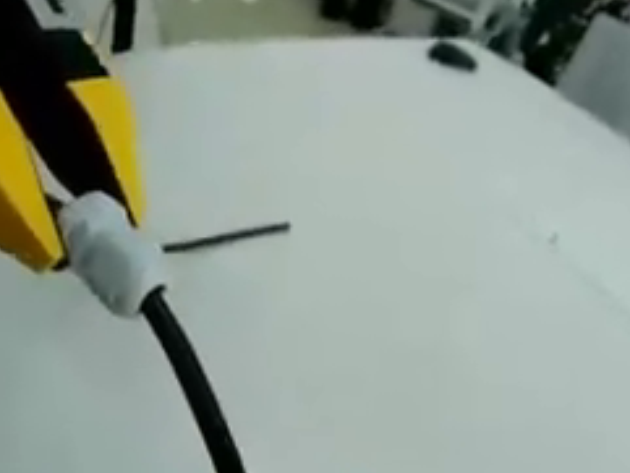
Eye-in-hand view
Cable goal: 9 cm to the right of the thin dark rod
Grasp planning: width of the gland at (100, 249)? Use centimeters. Digits only.
Answer: 1.7
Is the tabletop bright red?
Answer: No, the tabletop is white.
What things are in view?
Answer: In view are a yellow and black gripper, a grey fitting on a black cable, a thin dark rod, a small dark rounded object and a white table, with a blurry background.
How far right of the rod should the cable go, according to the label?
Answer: The label says it should go 9 cm to the right of the rod.
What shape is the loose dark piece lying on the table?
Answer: It is a thin, straight rod shape.
